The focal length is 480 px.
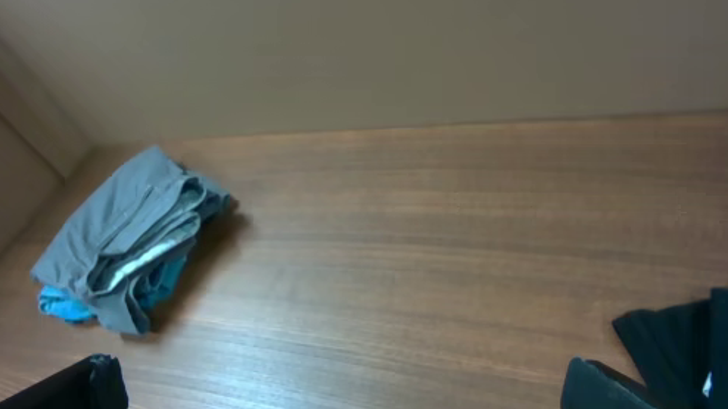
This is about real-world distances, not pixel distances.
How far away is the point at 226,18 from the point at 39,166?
0.573 m

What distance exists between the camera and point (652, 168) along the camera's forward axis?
59.1 centimetres

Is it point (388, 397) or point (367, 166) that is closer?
point (388, 397)

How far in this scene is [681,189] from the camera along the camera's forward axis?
56.2 cm

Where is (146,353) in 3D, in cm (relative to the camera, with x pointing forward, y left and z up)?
(63.0, 29.4, -20.2)

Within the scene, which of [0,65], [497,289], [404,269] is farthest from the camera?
[0,65]

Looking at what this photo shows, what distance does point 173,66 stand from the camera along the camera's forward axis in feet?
2.621

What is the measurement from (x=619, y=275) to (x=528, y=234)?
0.349ft

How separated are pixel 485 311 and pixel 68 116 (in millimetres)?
956

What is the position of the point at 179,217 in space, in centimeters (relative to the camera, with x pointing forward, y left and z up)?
(67.4, 26.6, -1.8)

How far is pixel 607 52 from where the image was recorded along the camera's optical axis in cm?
58.3

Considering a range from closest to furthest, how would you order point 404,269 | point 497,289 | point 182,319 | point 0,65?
point 497,289 < point 404,269 < point 182,319 < point 0,65

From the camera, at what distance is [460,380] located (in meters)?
0.493

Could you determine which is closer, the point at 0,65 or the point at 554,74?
the point at 554,74

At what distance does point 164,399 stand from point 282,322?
0.562 feet

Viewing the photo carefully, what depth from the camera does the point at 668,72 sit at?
58.5cm

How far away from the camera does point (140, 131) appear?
981 millimetres

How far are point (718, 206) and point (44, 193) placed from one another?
1140mm

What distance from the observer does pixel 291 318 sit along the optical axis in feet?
1.974

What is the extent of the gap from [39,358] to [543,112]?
814 millimetres

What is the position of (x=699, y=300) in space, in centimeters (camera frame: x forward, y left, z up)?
(47.7, -32.7, -9.4)

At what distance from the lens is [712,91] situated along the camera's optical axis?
1.940 feet

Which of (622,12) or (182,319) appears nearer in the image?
(622,12)
